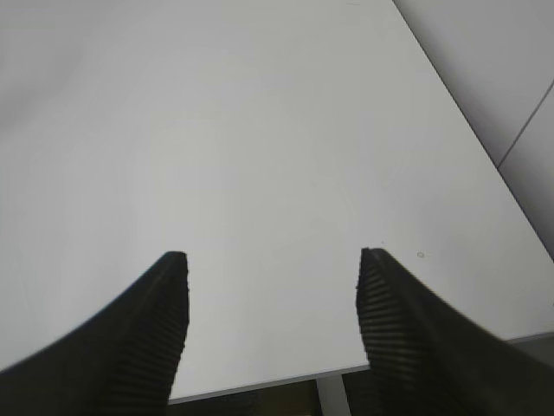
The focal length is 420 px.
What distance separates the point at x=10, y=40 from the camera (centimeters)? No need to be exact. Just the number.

61

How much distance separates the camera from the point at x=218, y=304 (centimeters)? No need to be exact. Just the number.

37

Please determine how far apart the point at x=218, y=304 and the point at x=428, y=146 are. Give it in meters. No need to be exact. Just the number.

0.30

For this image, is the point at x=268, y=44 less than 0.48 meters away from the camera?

No

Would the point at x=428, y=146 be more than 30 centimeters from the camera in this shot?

Yes

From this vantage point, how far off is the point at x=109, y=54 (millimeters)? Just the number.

595

